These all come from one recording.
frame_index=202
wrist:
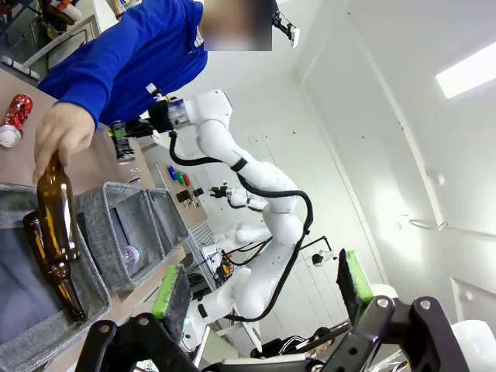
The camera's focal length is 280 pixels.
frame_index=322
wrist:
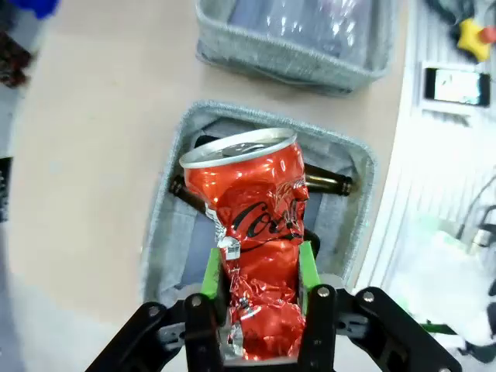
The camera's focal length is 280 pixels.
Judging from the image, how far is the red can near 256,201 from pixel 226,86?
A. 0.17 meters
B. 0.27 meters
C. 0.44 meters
B

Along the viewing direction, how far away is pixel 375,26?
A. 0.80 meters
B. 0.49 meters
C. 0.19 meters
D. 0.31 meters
D

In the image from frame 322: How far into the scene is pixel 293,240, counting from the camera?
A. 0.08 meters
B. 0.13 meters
B

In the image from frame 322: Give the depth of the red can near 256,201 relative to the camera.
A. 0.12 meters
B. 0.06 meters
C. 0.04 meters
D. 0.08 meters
A

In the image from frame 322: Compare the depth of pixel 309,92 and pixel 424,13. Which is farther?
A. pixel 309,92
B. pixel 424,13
B

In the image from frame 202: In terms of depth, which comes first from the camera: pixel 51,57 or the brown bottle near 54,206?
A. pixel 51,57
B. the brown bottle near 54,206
B

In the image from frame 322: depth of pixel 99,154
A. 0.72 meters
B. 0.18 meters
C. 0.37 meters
C

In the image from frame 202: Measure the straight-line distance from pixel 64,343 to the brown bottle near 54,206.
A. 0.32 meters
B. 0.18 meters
B

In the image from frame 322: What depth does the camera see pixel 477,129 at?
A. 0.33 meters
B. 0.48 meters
B

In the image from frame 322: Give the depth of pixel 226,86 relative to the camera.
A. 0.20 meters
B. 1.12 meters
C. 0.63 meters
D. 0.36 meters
D

